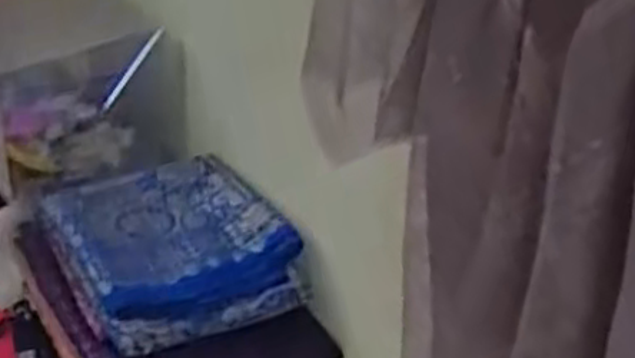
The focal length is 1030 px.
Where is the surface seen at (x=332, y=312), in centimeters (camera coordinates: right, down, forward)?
(1.5, 13.9, 107.2)

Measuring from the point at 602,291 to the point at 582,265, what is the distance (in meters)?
0.020

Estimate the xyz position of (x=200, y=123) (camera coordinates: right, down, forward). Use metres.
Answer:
(-0.161, -0.076, 1.423)

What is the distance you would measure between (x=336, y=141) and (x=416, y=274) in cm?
12.4

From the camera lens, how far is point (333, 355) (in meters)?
1.086

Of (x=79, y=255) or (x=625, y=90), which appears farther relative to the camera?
(x=79, y=255)

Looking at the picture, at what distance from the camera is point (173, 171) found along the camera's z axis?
1.246 metres

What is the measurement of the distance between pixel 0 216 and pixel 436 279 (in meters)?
0.812

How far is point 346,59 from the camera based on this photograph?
751 millimetres

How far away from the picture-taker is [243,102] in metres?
1.408

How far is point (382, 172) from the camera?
849 millimetres

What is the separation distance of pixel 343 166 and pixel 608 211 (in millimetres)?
266

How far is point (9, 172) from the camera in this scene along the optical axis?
57.79 inches

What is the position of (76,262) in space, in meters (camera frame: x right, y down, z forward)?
(-0.262, 0.090, 1.098)

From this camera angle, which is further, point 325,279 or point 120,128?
point 120,128

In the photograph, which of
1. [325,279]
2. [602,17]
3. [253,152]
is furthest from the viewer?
[253,152]

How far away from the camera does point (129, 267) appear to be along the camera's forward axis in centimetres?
113.2

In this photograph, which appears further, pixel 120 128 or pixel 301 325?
pixel 120 128

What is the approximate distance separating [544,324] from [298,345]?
405 millimetres

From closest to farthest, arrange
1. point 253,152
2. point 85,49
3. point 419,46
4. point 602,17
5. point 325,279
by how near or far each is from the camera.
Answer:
point 602,17 < point 419,46 < point 325,279 < point 85,49 < point 253,152

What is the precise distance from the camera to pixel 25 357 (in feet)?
3.932

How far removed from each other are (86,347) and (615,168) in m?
0.654

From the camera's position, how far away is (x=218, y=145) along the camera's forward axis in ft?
4.802
